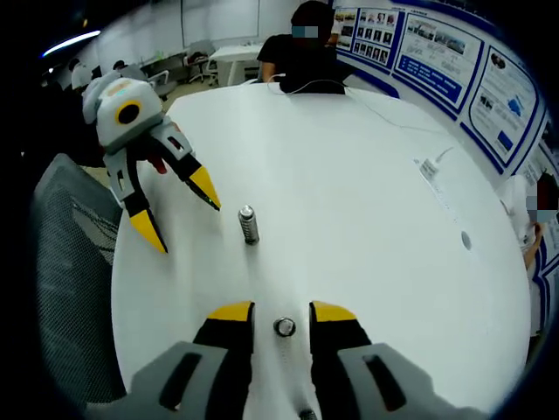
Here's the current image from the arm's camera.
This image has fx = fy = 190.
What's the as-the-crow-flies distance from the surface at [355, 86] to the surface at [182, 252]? Roughly 347.2 cm.
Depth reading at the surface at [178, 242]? Roughly 19.9 cm.
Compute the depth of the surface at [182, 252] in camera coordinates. Roughly 19.2 cm.
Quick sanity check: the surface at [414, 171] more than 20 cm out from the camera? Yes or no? Yes.
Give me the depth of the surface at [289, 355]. Roughly 14.2 cm.
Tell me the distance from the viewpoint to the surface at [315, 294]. Roughly 17.9 cm.
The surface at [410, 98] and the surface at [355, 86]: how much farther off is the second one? Roughly 85.1 cm.
